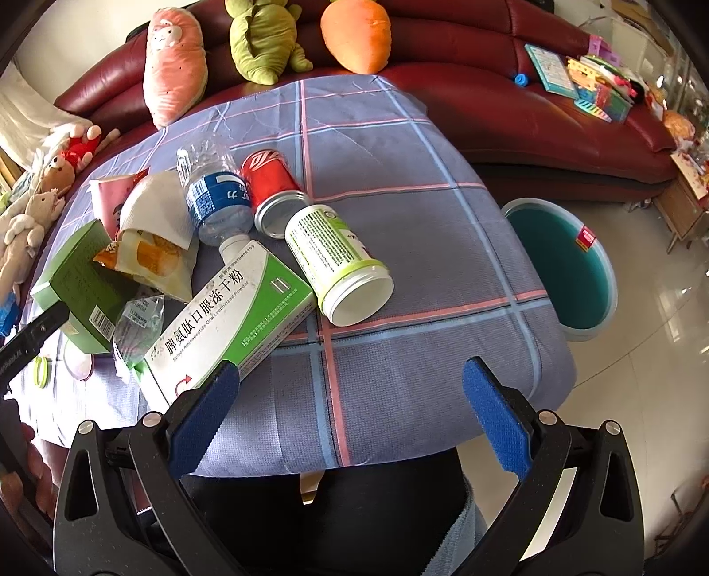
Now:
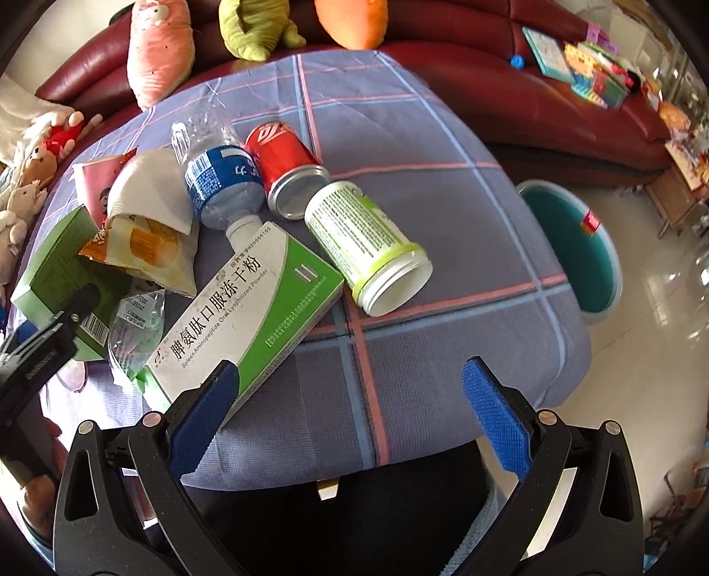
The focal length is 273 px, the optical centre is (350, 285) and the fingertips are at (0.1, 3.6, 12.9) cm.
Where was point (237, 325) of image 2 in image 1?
[220, 327]
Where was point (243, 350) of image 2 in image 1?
[223, 348]
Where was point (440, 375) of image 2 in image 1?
[402, 383]
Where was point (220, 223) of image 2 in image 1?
[216, 240]
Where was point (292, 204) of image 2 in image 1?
[276, 225]
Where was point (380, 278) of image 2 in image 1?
[338, 290]
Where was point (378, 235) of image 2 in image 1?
[340, 252]
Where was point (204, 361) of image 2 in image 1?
[191, 357]
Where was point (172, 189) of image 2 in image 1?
[175, 209]
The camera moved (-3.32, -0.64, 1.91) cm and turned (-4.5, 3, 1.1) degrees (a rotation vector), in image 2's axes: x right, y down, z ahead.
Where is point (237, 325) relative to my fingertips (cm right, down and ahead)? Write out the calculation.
Same point in image 1: (220, 327)
Lens distortion: too large to triangulate
Depth ≈ 15.8 cm
Right of the camera ≈ -7.0 cm
Down from the camera ≈ 2.5 cm
From the fingertips = (right, down, depth) − fingertips = (-7.0, 2.5, 15.8) − (0.1, 3.6, 12.9) = (-7.1, -1.1, 2.9) cm
Between the fingers? no
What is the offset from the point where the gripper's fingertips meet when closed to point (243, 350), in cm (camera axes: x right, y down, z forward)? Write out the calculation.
Same point in image 1: (223, 348)
Lens distortion: too large to triangulate
Depth ≈ 15.2 cm
Right of the camera ≈ -6.4 cm
Down from the camera ≈ 3.9 cm
From the fingertips = (right, down, depth) − fingertips = (-6.4, 3.9, 15.2) − (0.1, 3.6, 12.9) = (-6.5, 0.3, 2.3) cm
Between the fingers? no
